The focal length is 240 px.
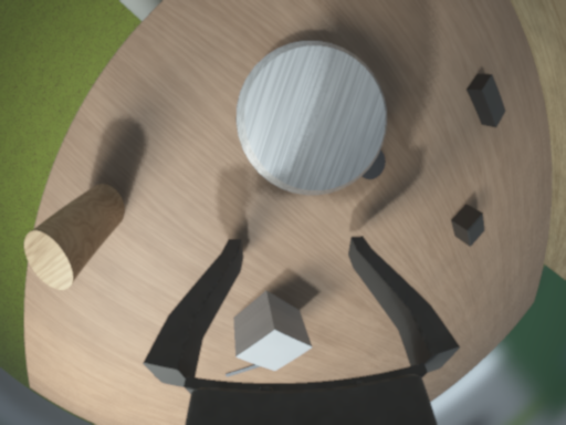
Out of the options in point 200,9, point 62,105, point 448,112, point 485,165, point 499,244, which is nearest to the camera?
point 200,9

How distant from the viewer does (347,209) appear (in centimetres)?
17.7

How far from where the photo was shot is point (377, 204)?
0.593ft

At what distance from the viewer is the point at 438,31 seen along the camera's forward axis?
12.9cm

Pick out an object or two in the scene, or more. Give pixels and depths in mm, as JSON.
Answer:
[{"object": "can", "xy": [311, 117], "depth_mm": 112}, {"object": "block", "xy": [270, 332], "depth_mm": 155}, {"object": "cylinder", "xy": [73, 236], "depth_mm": 85}, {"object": "cube", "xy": [468, 225], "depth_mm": 186}]

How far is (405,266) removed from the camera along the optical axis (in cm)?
21.8

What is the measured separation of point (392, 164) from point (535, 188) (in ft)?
1.144

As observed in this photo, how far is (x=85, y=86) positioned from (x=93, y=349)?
2.825 feet

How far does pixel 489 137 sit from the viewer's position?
0.179 meters

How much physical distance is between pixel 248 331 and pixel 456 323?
0.387 m

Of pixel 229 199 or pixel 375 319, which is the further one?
pixel 375 319

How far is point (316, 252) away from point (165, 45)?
18.4 cm

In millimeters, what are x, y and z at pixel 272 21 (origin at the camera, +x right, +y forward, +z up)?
(-7, 115, 118)

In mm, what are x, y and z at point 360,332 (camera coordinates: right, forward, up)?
(93, 249, -143)

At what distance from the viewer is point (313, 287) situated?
20.2cm

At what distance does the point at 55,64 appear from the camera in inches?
18.93

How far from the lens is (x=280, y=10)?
113mm

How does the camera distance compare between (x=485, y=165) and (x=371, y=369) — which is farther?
(x=371, y=369)
